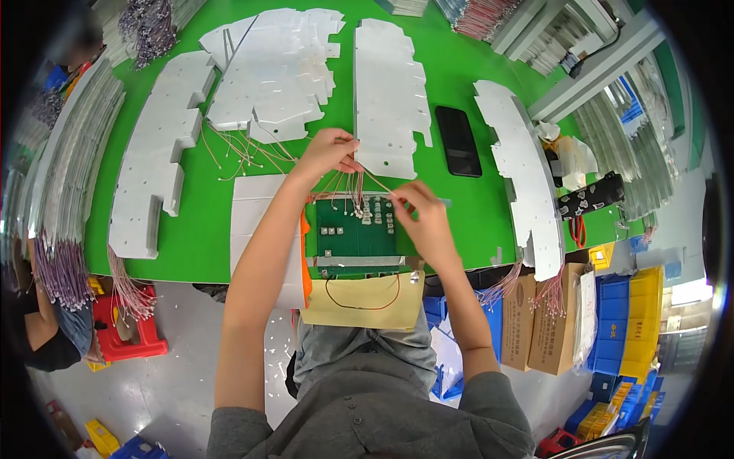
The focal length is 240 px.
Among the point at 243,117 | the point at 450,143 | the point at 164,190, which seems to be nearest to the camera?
the point at 164,190

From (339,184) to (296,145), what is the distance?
3.99 inches

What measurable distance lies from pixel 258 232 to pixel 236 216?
88mm

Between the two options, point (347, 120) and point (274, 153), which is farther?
point (347, 120)

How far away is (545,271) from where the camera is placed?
1.141 feet

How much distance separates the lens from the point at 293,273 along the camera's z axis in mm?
321

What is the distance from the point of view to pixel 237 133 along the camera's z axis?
0.336 metres

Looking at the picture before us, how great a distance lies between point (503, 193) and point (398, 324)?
1.108 feet

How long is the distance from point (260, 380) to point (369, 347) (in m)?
0.273

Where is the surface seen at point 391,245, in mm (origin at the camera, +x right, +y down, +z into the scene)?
(44, 20, 354)

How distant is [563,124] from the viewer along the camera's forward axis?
0.569 m

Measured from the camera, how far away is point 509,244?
398 millimetres

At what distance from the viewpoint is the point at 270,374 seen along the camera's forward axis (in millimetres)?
885

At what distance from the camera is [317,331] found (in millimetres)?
459

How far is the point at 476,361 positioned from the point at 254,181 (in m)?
0.461

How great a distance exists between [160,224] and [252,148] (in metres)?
0.212

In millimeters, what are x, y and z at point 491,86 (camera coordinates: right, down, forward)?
(313, -354, 425)

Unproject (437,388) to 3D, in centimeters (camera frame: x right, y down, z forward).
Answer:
(32.9, 68.4, 82.8)

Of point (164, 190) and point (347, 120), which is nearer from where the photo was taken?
point (164, 190)

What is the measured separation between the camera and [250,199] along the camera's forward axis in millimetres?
326

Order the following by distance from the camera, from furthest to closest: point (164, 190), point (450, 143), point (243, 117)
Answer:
point (450, 143) > point (243, 117) > point (164, 190)

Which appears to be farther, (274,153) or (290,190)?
(274,153)

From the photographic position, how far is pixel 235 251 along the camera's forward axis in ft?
1.045
